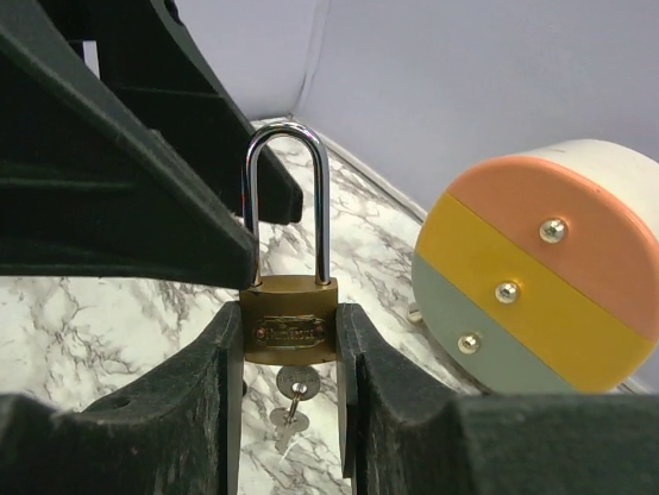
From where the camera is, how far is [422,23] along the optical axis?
0.692 meters

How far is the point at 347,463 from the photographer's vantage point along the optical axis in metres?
0.107

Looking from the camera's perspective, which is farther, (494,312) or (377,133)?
(377,133)

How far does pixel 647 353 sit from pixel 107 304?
49.4cm

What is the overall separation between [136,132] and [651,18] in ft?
1.923

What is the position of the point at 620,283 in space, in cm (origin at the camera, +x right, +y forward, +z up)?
(23.1, 37.5, -2.9)

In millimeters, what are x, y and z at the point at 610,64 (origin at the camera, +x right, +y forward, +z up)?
(318, 536, 206)

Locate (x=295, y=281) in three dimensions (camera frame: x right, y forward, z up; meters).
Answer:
(-0.010, 0.143, -0.010)

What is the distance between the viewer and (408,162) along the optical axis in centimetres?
78.2

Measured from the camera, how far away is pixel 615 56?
53.0 centimetres

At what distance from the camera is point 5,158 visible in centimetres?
10.7

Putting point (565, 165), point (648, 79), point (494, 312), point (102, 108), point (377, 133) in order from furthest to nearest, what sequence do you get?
1. point (377, 133)
2. point (648, 79)
3. point (494, 312)
4. point (565, 165)
5. point (102, 108)

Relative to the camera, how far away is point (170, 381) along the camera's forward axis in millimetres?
85

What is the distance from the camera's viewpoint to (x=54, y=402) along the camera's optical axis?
0.382 m

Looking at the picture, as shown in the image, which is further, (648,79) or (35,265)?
(648,79)

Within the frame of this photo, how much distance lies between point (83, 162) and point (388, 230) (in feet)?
2.028

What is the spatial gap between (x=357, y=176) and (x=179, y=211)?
0.710 metres

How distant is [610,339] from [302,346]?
349 mm

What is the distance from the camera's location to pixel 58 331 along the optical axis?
435 mm

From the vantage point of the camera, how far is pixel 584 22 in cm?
54.2

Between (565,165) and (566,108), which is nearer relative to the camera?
(565,165)

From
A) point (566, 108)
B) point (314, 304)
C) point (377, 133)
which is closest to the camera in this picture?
point (314, 304)

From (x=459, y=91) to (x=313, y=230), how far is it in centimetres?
29.1
